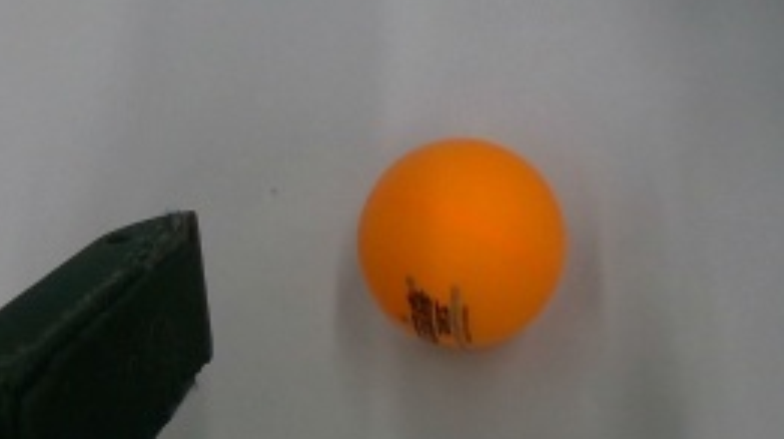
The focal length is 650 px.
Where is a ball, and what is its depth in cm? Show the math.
Pixel: (461, 242)
Edges: (358, 243), (566, 243)
Size in the image = 566 − 358 = 208 px
True size ≈ 3.9 cm
Depth = focal length × true size / size in the image = 650 × 3.9 / 208 = 12.2 cm
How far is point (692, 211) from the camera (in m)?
0.148
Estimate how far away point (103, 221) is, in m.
0.164
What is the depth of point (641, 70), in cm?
16.0
